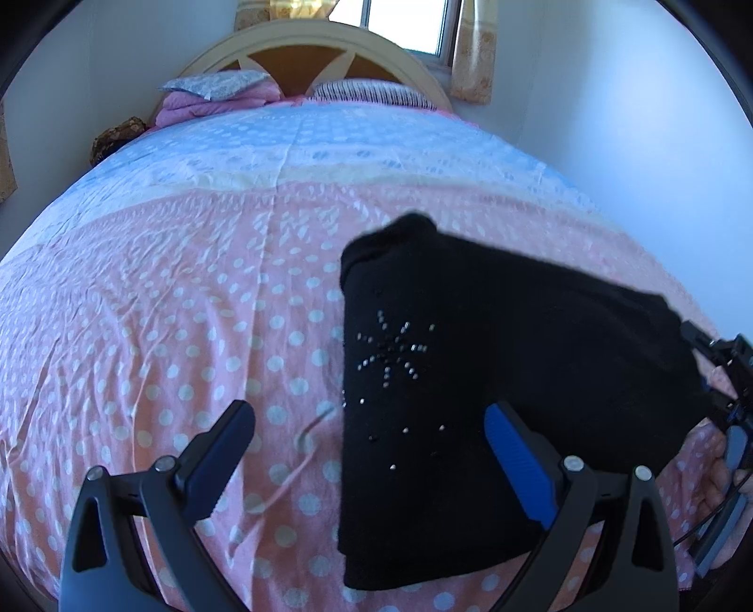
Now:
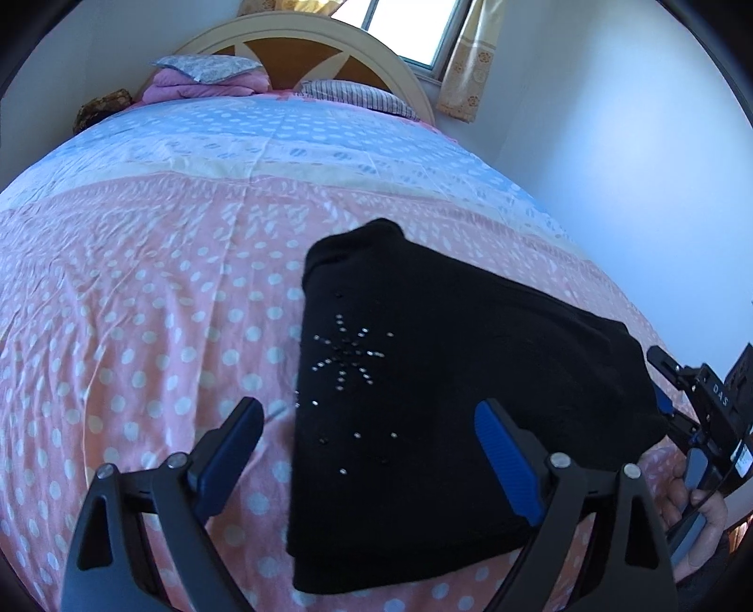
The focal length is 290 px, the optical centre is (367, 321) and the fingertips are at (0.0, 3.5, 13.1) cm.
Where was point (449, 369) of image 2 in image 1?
[497, 358]
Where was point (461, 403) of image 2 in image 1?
[509, 390]
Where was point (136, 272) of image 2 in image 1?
[173, 290]
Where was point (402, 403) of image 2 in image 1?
[452, 395]
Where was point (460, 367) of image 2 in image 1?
[507, 355]
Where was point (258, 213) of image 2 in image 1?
[289, 219]
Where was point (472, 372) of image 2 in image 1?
[519, 359]
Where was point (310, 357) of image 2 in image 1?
[354, 356]
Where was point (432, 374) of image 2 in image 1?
[480, 364]
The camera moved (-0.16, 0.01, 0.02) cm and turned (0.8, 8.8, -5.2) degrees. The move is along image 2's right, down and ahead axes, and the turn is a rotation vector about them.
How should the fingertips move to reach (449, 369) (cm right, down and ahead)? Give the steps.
In image 1: (497, 358)
Lens distortion: small
With the camera's turn undone = (497, 358) rotated by (-0.8, -8.8, 5.2) degrees = (443, 369)
Parallax in x = 443 - 449 = -6 px, too small to triangulate
Depth by eye ≈ 15.3 cm
Right of the camera ≈ 4.5 cm
Down from the camera ≈ 2.7 cm
From the fingertips = (right, down, depth) - fingertips = (4.5, 2.7, 15.3) - (0.0, 3.5, 13.1) = (4.5, -0.8, 2.2) cm
Would closing now pinch that exact spot? no
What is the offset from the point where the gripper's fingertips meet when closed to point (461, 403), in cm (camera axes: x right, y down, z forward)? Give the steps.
In image 1: (509, 390)
Lens distortion: too large to triangulate
Depth by eye ≈ 14.2 cm
Right of the camera ≈ 5.0 cm
Down from the camera ≈ 4.3 cm
From the fingertips = (right, down, depth) - fingertips = (5.0, 4.3, 14.2) - (0.0, 3.5, 13.1) = (5.0, 0.8, 1.1) cm
Would closing now pinch that exact spot? no
